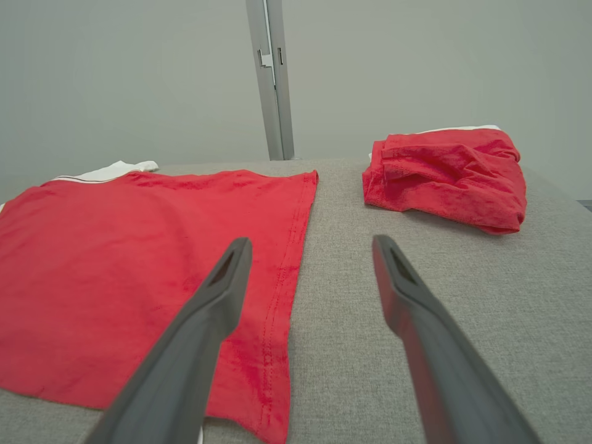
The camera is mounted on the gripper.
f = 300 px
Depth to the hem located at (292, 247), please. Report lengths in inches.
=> 11.2
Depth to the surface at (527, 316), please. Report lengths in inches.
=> 8.5
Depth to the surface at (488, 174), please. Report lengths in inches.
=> 11.2
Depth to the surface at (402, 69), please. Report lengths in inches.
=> 26.5
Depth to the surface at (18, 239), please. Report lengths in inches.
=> 13.2
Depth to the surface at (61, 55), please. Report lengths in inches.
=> 27.7
